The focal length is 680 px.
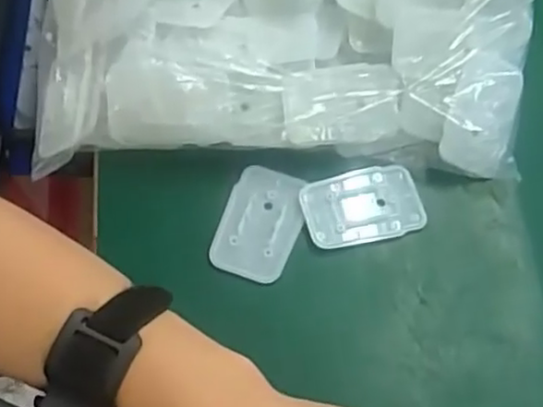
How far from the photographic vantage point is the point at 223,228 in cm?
38.7

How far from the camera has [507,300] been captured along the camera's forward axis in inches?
14.60

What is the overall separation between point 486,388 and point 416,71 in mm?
179

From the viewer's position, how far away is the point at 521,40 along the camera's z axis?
0.414m

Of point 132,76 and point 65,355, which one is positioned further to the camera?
point 132,76

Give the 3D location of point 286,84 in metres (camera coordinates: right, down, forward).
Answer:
(0.009, -0.067, 0.385)

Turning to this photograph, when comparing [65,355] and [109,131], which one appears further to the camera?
[109,131]

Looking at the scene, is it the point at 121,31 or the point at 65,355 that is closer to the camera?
the point at 65,355

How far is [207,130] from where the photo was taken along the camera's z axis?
1.282ft

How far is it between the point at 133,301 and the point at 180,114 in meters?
0.123

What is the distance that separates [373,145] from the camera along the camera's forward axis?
0.405m

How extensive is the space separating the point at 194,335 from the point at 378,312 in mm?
113

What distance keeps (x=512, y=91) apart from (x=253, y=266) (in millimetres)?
184

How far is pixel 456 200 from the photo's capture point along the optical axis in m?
0.406

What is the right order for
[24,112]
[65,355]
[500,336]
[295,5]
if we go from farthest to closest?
1. [24,112]
2. [295,5]
3. [500,336]
4. [65,355]

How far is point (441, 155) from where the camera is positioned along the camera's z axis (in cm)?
40.0

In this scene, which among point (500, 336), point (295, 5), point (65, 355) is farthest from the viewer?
point (295, 5)

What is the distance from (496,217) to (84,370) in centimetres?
24.6

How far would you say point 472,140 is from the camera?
393 millimetres

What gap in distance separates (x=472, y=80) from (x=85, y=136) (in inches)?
8.86

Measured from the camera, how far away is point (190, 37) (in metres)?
0.405

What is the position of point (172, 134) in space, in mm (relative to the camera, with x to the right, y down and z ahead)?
(-57, -40, 390)

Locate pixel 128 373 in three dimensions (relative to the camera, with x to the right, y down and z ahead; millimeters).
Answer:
(-61, 73, 287)
